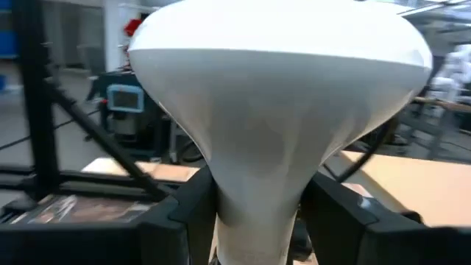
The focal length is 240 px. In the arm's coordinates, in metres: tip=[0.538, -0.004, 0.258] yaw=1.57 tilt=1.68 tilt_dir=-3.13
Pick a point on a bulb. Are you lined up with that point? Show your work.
Bulb: at (278, 76)
Where the gripper would land if lowered straight down: below the picture
Error right in the picture ≈ -0.005 m
Error up in the picture ≈ -0.045 m, after correcting for the viewing angle (in raw pixels, the point is above the landing spot)
Picture right, in the arm's axes = (cos(yaw), sin(yaw)) = (cos(1.57), sin(1.57)) = (0.001, 1.000)
Picture up, in the arm's axes = (-sin(yaw), cos(yaw)) = (-1.000, 0.001)
Move = error right × picture right + error up × picture up = -0.005 × (0.001, 1.000) + (-0.045) × (-1.000, 0.001) = (0.045, -0.005) m
New position = tip + move = (0.538, -0.004) + (0.045, -0.005) = (0.583, -0.009) m
Length of the move = √(0.045² + (-0.005)²) = 0.045 m
Lined up (within 0.02 m)? 0.045 ≥ 0.02, so no
